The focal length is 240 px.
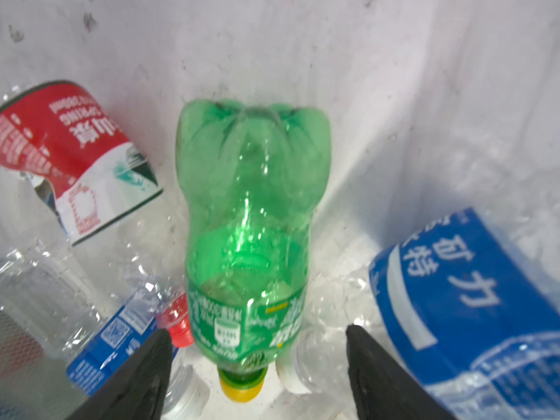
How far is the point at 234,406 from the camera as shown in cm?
21.9

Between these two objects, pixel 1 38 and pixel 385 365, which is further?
pixel 1 38

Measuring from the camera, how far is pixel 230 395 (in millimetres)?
141

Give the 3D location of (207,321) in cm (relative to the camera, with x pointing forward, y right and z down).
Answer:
(9.8, -3.1, 4.4)

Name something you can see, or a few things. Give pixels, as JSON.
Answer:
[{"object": "green-tinted plastic bottle", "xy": [247, 204]}]

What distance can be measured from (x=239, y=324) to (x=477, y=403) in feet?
0.260

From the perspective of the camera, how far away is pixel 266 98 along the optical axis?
120 millimetres

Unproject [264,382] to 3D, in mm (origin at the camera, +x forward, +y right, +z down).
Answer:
(200, -14, 135)

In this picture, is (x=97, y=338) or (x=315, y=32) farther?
(x=97, y=338)

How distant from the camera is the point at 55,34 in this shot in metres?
0.123

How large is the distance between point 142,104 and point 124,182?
0.053 metres

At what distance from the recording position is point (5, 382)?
0.141 m

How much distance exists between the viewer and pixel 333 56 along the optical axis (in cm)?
11.0

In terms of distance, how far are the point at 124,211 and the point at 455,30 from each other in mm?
160

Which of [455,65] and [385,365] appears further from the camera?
[455,65]

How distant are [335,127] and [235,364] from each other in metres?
0.115

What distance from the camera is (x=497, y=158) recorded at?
11.6 centimetres

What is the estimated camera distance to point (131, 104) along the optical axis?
0.430 ft
